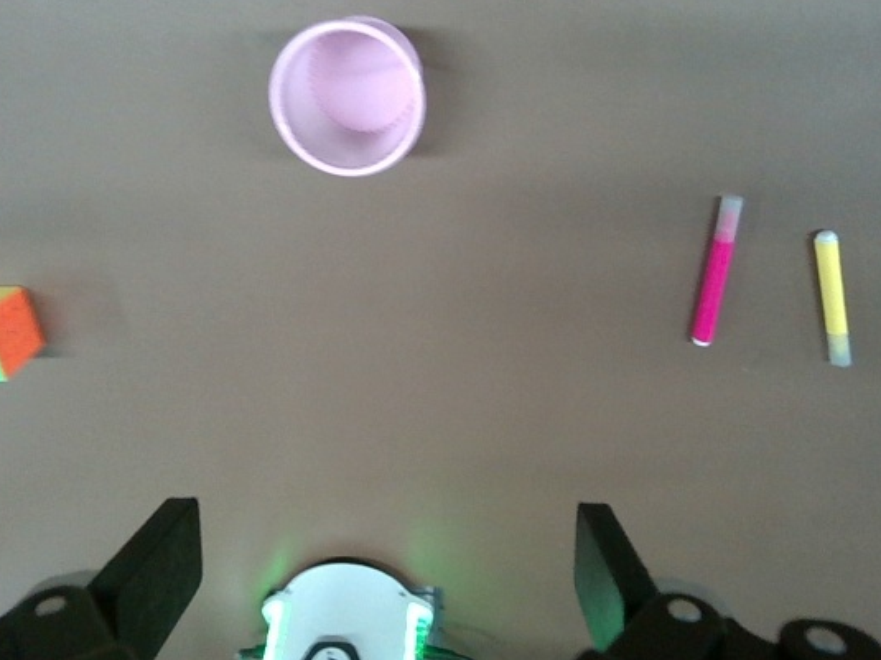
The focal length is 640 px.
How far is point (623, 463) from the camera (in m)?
0.621
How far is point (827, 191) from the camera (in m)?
0.496
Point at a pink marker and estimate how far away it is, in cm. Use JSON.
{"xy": [722, 250], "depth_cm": 51.0}
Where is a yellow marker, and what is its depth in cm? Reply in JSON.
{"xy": [827, 247], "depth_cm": 50.7}
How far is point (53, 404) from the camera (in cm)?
60.2
